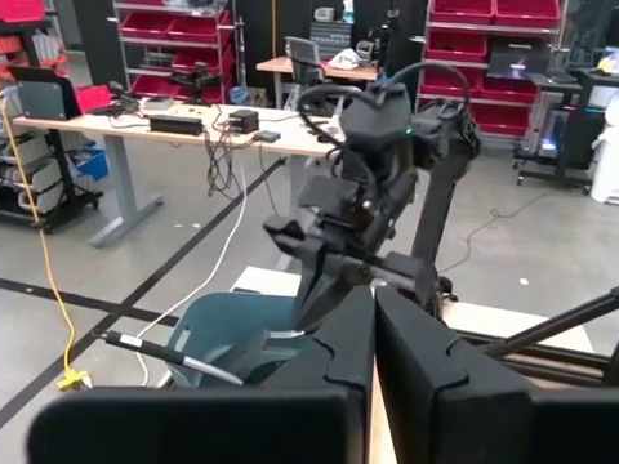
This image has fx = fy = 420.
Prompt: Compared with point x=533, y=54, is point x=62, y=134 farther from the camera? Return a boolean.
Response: False

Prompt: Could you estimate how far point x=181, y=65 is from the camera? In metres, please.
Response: Approximately 4.92 metres.

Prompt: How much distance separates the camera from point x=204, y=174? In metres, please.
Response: Approximately 3.76 metres.

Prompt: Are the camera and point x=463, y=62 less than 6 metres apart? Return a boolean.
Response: True

